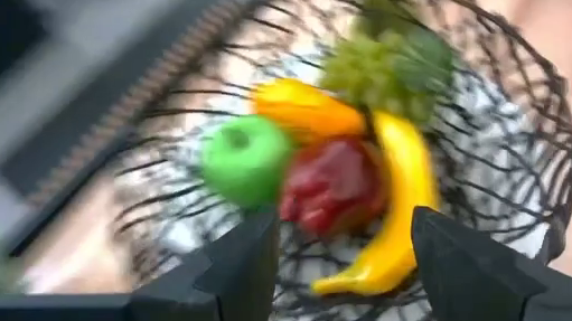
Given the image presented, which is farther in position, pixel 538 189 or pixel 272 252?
pixel 538 189

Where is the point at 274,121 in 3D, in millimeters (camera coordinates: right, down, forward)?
(-9, -34, 316)

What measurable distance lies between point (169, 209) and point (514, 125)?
0.343 meters

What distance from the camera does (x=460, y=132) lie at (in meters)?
0.325

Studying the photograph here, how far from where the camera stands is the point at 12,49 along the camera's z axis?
7.413 ft

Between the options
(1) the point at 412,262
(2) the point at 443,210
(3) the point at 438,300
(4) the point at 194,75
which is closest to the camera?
(3) the point at 438,300

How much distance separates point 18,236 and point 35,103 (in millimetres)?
2054

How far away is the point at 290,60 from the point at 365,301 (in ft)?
0.942

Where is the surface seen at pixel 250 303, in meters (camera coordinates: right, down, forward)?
(-0.007, 0.029, 0.074)

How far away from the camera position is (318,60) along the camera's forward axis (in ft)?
1.392

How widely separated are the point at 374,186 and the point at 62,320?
0.809ft

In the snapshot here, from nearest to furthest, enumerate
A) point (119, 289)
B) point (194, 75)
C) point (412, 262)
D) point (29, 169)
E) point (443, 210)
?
point (412, 262) → point (443, 210) → point (119, 289) → point (194, 75) → point (29, 169)

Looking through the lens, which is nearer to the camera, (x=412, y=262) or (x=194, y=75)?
(x=412, y=262)

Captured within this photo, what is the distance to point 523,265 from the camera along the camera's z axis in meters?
0.066

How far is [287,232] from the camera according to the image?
0.321 m

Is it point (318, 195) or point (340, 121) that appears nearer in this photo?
point (318, 195)

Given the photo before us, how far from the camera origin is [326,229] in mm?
262

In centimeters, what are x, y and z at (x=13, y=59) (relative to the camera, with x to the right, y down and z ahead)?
(-162.3, -60.4, 228.2)

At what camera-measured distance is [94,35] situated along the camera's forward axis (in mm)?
2336

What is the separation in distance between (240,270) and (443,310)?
1.99 inches

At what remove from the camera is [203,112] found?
43.6cm

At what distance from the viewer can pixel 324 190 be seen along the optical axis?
0.846 ft

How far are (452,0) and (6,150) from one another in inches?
87.01
